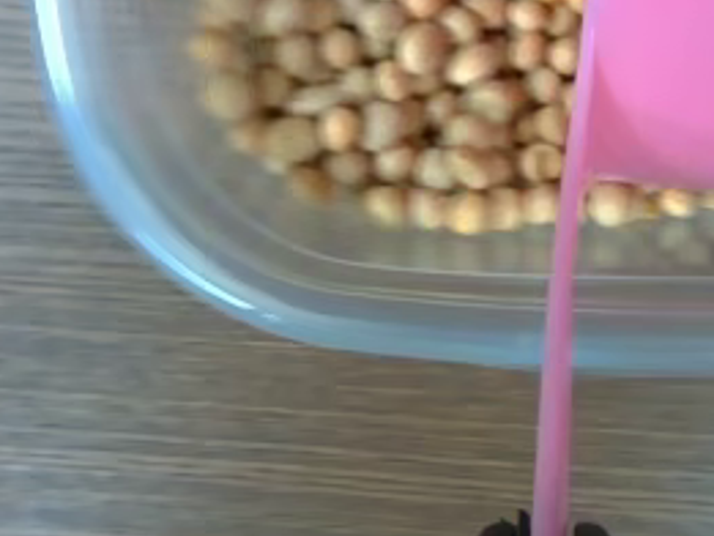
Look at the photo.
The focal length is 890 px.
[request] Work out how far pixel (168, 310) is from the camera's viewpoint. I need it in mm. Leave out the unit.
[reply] 197
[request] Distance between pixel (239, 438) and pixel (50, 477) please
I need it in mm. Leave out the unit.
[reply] 42
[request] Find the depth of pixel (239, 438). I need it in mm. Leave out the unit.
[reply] 203
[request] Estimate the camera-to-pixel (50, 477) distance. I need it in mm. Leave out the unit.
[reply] 211
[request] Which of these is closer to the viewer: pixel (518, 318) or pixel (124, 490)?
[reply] pixel (518, 318)
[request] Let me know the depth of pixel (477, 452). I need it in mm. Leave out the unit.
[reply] 196
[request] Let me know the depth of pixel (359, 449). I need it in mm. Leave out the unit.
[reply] 200
